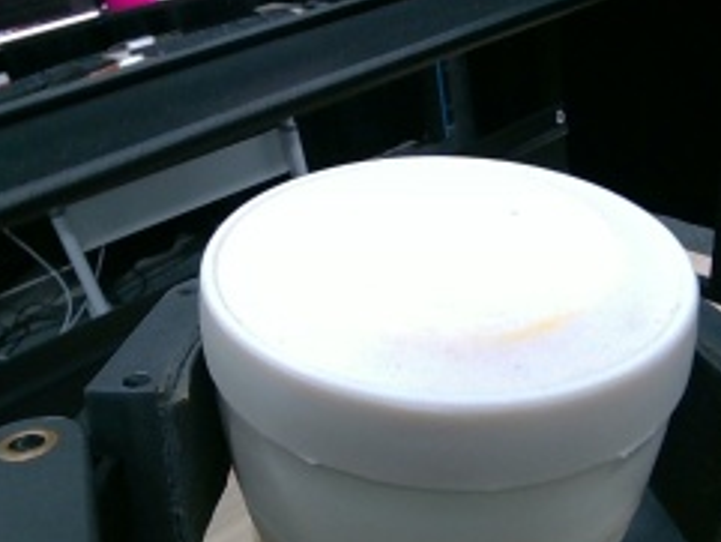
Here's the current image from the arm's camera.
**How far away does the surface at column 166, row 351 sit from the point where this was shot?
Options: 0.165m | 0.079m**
0.079m

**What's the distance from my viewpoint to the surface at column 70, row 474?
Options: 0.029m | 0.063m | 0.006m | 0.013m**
0.063m

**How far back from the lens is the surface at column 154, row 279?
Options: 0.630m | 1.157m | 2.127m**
2.127m

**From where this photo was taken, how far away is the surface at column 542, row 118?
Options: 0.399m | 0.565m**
0.399m

